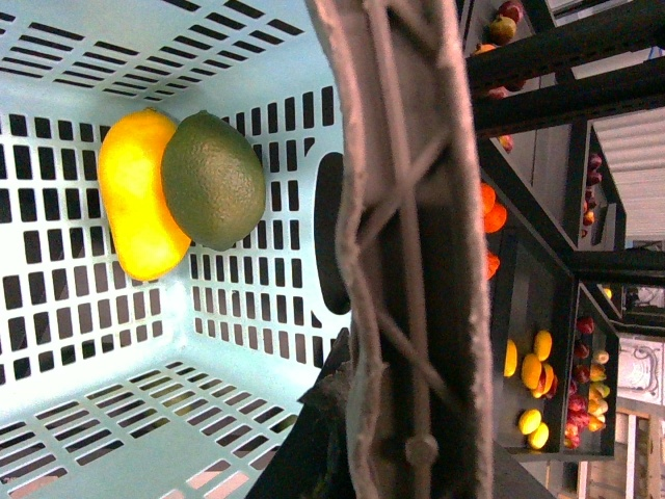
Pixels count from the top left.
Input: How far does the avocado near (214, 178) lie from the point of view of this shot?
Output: About 24.8 centimeters
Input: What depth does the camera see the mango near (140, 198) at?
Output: About 25.4 centimeters
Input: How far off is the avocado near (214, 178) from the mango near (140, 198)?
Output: About 4.9 centimeters
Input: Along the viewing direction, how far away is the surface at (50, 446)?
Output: About 23.2 centimeters
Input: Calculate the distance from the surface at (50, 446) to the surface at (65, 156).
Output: About 17.6 centimeters
